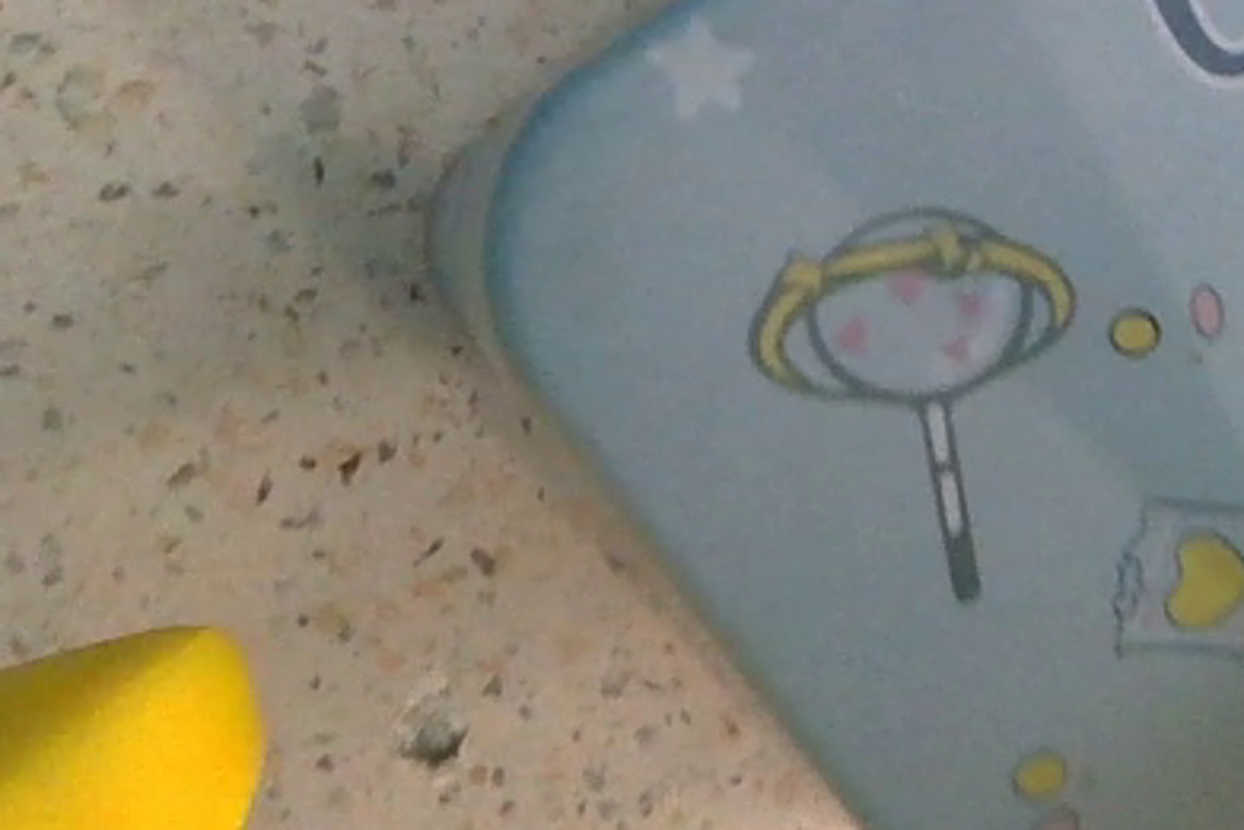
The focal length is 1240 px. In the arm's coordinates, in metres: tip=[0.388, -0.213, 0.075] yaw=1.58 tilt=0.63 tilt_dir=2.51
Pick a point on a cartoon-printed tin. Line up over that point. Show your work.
Cartoon-printed tin: pixel (1213, 246)
Spot straight below the gripper: (824, 697)
Offset right in the picture ~ 0.024 m
Offset up in the picture ~ 0.035 m
Picture right, in the arm's axes = (cos(yaw), sin(yaw)) = (cos(1.58), sin(1.58)) = (-0.009, 1.000)
Picture up, in the arm's axes = (-sin(yaw), cos(yaw)) = (-1.000, -0.009)
Move = offset right * picture right + offset up * picture up = 0.024 * (-0.009, 1.000) + 0.035 * (-1.000, -0.009) = (-0.035, 0.024) m
New position = tip + move = (0.388, -0.213) + (-0.035, 0.024) = (0.353, -0.189) m
Length of the move = sqrt((-0.035)**2 + 0.024**2) = 0.042 m
Lined up before moving (within 0.02 m)? 0.042 >= 0.02, so no
